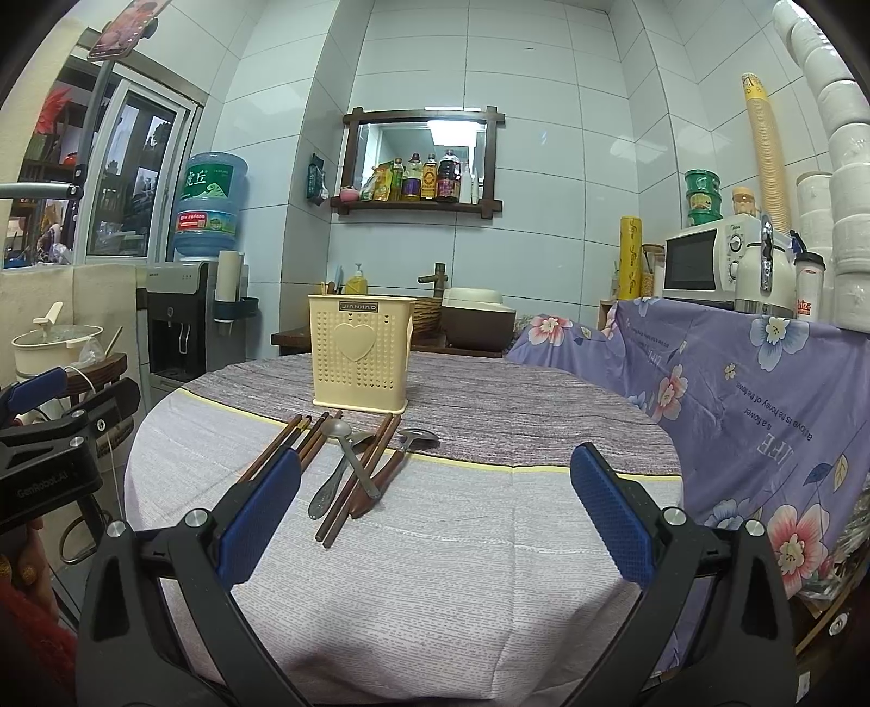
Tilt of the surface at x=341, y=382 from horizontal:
90 degrees
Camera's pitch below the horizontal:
11 degrees
